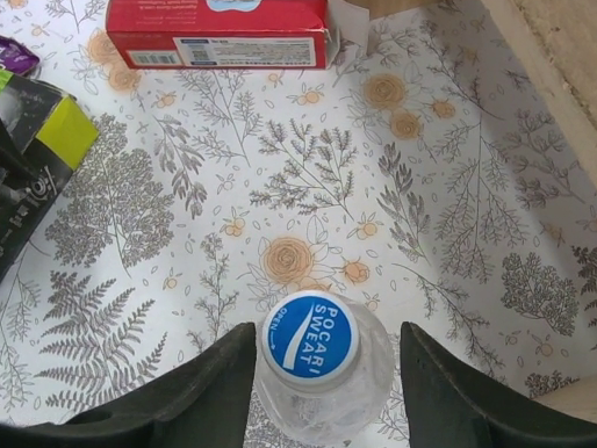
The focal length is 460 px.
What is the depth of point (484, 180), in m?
0.39
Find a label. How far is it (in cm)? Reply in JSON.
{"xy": [200, 52], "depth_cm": 40.1}
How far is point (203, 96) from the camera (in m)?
0.41
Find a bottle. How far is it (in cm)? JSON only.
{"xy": [324, 360], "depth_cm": 13.1}
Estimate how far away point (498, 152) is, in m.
0.39
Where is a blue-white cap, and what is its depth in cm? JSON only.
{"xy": [311, 333], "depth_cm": 13.3}
